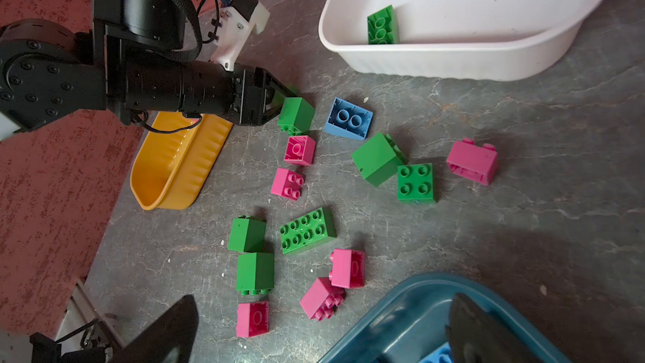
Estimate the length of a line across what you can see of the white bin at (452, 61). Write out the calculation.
Real span ~ 23.8 cm
Edges: (322, 11), (592, 11)
Span in pixels = 592 - 322 = 270 px
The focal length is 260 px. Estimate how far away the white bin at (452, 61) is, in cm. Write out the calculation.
Distance from the camera = focal length * real span / span in pixels = 260 * 23.8 / 270 = 22.9 cm
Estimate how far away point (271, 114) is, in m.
0.350
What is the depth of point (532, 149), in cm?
21.2
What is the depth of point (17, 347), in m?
0.324
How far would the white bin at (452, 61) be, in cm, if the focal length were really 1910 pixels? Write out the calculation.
Distance from the camera = focal length * real span / span in pixels = 1910 * 23.8 / 270 = 168.4 cm
